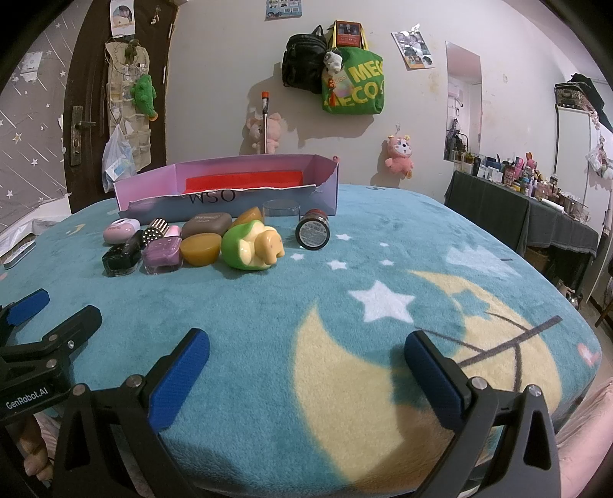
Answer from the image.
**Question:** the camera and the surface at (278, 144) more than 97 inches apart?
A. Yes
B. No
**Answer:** B

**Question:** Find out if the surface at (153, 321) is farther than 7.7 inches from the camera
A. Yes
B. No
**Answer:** B

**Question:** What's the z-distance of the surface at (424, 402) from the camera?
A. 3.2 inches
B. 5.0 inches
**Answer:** A

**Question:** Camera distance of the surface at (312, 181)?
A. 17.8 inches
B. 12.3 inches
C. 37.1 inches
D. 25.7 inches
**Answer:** A

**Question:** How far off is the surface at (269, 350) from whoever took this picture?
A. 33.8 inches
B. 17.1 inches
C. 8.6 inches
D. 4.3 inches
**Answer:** D

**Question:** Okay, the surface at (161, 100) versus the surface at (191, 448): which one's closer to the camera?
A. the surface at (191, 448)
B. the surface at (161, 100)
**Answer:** A

